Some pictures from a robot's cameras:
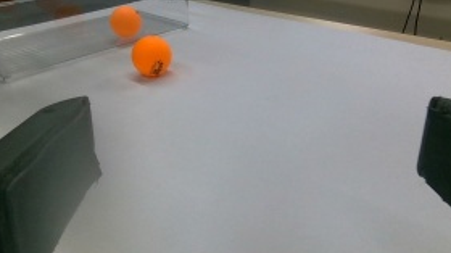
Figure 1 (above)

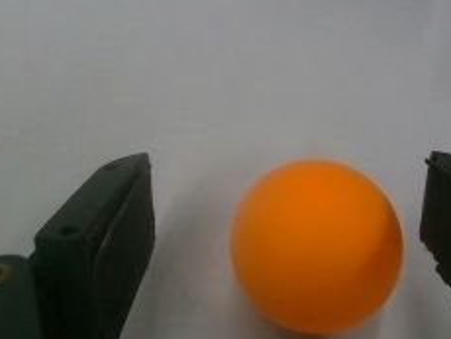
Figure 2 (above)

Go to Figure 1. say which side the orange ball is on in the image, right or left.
Left.
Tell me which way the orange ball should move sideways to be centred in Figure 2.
Left.
